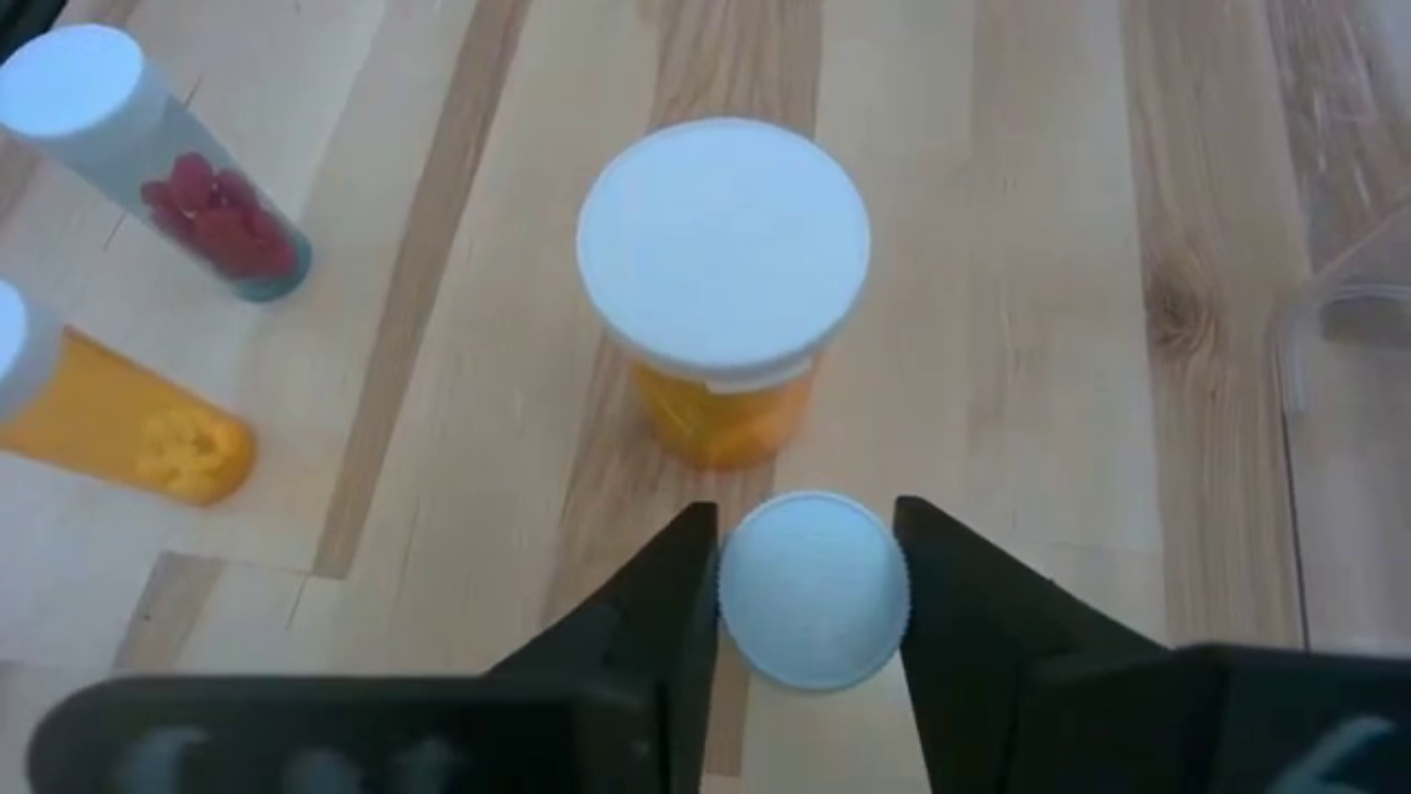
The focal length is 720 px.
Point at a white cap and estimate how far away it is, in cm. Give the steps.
Position in the image: (812, 594)
Endpoints: (814, 490), (814, 691)
Apparent size = 691 - 490 = 201 px
True size ≈ 2.7 cm
Distance from the camera = focal length · true size / apparent size = 720 · 2.7 / 201 = 9.7 cm
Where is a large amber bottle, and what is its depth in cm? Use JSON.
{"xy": [724, 243], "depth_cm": 10.8}
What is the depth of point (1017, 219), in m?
0.190
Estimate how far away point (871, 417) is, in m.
0.170
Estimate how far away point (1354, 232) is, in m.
0.188
